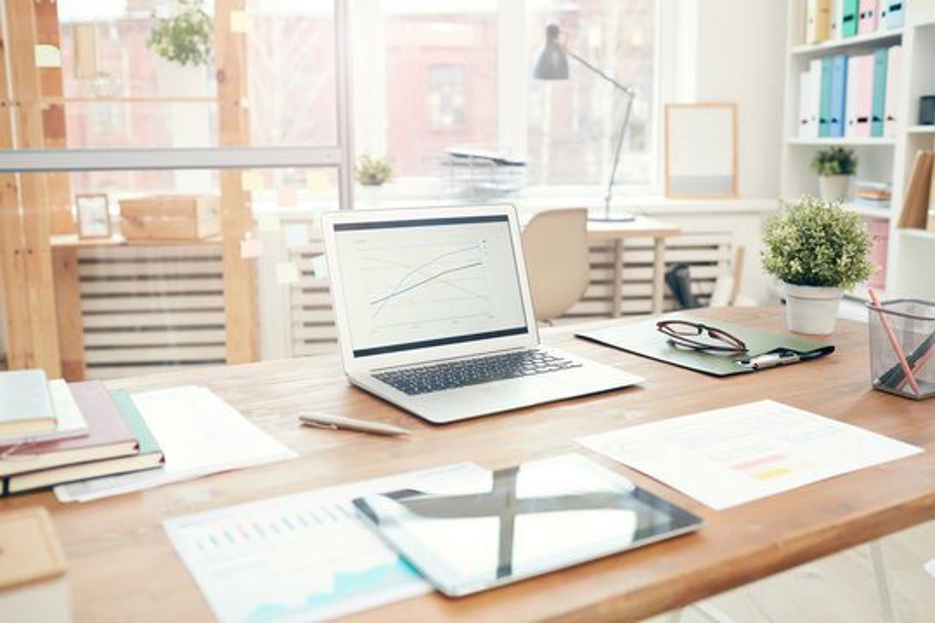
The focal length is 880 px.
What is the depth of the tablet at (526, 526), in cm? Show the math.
Opposite edges: (353, 502), (701, 524)
True span ~ 32.7 cm
Span in the image = sqrt((701 - 353)**2 + (524 - 502)**2) = 349 px
Depth = focal length * true span / span in the image = 880 * 32.7 / 349 = 82.5 cm
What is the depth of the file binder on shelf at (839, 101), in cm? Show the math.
Opposite edges: (839, 55), (836, 137)
True span ~ 33.1 cm
Span in the image = sqrt((839 - 836)**2 + (137 - 55)**2) = 82 px
Depth = focal length * true span / span in the image = 880 * 33.1 / 82 = 355.2 cm
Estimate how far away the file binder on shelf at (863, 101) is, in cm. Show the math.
Opposite edges: (865, 55), (862, 137)
True span ~ 31.7 cm
Span in the image = sqrt((865 - 862)**2 + (137 - 55)**2) = 82 px
Depth = focal length * true span / span in the image = 880 * 31.7 / 82 = 340.2 cm
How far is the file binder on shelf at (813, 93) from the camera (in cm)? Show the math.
Opposite edges: (815, 59), (813, 137)
True span ~ 33.0 cm
Span in the image = sqrt((815 - 813)**2 + (137 - 59)**2) = 78 px
Depth = focal length * true span / span in the image = 880 * 33.0 / 78 = 372.3 cm
